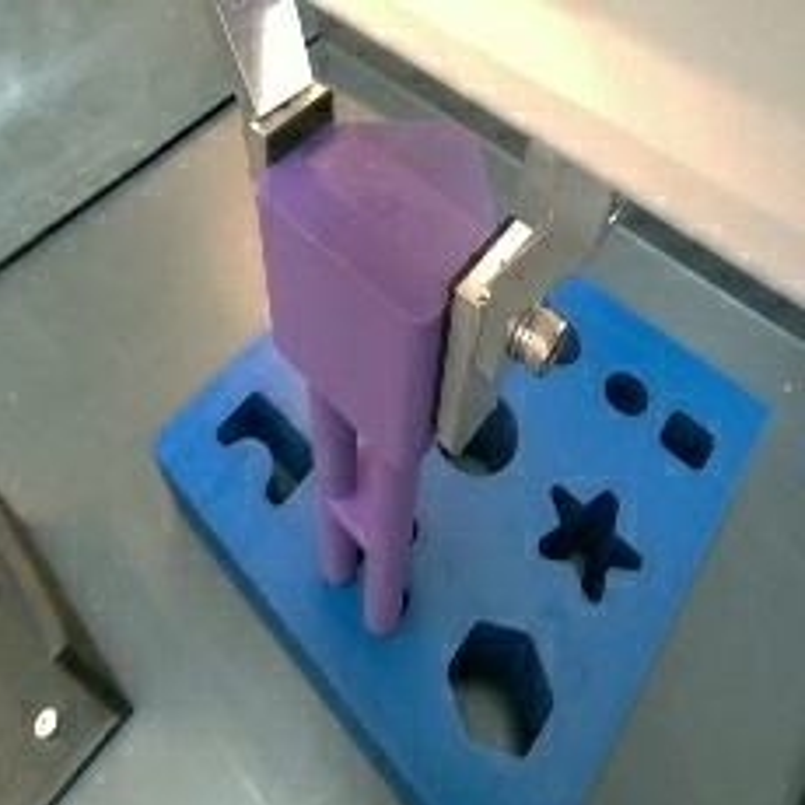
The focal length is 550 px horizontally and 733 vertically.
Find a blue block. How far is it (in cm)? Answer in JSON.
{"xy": [572, 666], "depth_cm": 22.9}
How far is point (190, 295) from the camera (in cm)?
40.3
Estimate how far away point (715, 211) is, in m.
0.065
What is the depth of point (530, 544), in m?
0.253
